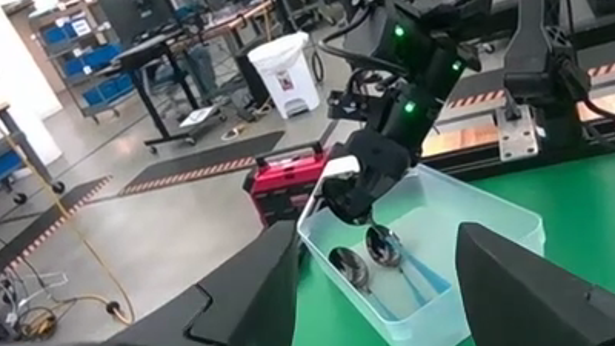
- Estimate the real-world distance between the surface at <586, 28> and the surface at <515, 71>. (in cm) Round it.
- 43 centimeters
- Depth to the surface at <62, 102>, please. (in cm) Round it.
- 601 centimeters
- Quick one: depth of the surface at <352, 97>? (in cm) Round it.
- 52 centimeters
